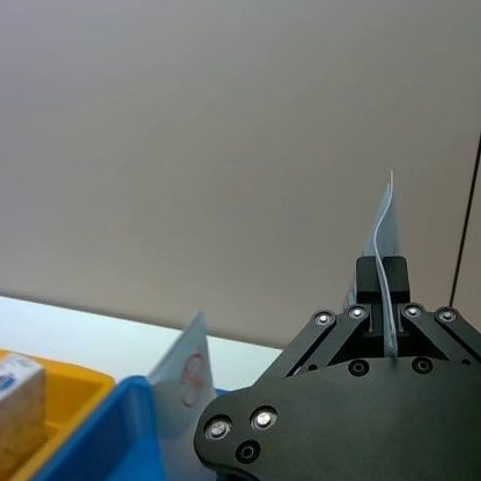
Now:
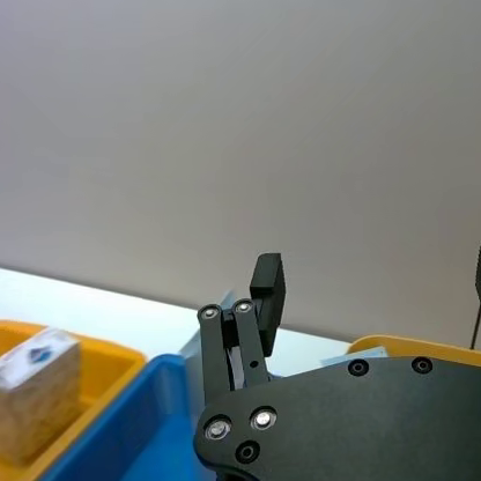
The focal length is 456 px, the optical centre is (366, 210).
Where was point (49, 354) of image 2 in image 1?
[13, 381]
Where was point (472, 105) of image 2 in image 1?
[434, 117]
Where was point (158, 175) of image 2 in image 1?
[124, 191]
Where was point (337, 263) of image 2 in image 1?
[307, 274]
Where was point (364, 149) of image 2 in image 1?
[330, 162]
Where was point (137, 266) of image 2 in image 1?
[104, 284]
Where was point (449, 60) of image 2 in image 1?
[410, 73]
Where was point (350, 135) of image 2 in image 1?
[316, 148]
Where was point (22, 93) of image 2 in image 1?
out of view
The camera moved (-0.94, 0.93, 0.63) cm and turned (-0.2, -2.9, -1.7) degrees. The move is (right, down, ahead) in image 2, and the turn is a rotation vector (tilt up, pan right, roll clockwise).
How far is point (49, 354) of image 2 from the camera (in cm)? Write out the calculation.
In image 1: (13, 381)
Lens distortion: too large to triangulate
Depth by eye ≈ 35.5 cm
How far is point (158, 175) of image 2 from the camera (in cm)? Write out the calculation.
In image 1: (124, 191)
Lens distortion: small
With the camera's turn undone = (124, 191) rotated by (0.2, 2.9, 1.7) degrees = (153, 183)
Disparity in y = 183 - 175 = 8 px, too small to triangulate
Depth by eye ≈ 52.2 cm
